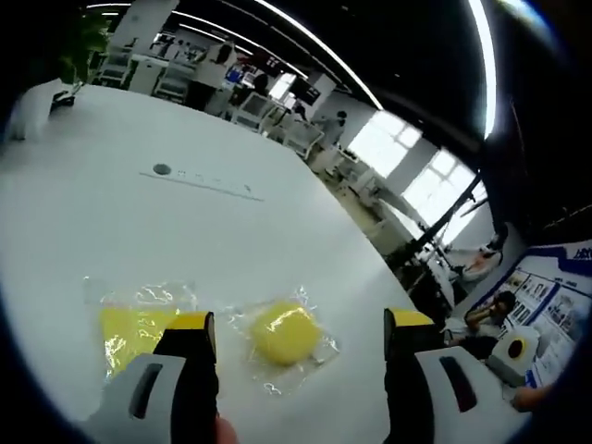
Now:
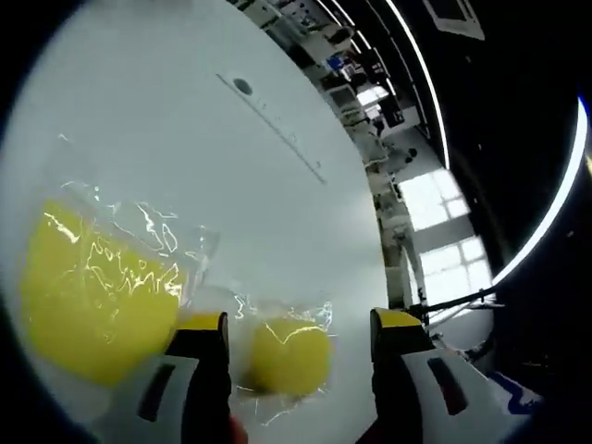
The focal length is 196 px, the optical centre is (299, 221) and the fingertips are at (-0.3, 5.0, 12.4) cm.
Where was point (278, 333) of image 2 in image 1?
[267, 323]
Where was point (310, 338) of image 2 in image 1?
[293, 319]
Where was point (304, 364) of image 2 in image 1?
[296, 338]
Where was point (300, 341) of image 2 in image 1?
[285, 324]
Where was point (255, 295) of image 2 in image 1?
[240, 304]
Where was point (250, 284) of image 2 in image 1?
[232, 300]
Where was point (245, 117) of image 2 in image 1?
[175, 193]
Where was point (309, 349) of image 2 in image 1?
[294, 325]
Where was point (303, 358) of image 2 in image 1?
[292, 334]
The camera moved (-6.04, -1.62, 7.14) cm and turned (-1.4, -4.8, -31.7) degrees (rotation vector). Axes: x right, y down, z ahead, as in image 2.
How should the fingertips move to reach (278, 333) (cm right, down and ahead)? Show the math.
In image 1: (267, 323)
Lens distortion: too large to triangulate
Depth by eye: about 13.1 cm
Right of the camera: about -1.6 cm
Down from the camera: about 8.5 cm
Offset = (right, down, depth) - fingertips = (-1.6, 8.5, 13.1) - (-0.3, 5.0, 12.4) = (-1.3, 3.5, 0.7) cm
Would closing now pinch that exact spot? no
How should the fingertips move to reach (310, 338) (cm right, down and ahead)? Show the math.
In image 1: (293, 319)
Lens distortion: too large to triangulate
Depth by eye: about 14.8 cm
Right of the camera: about 0.9 cm
Down from the camera: about 10.0 cm
Offset = (right, down, depth) - fingertips = (0.9, 10.0, 14.8) - (-0.3, 5.0, 12.4) = (1.2, 5.0, 2.4) cm
Would closing now pinch that exact spot? no
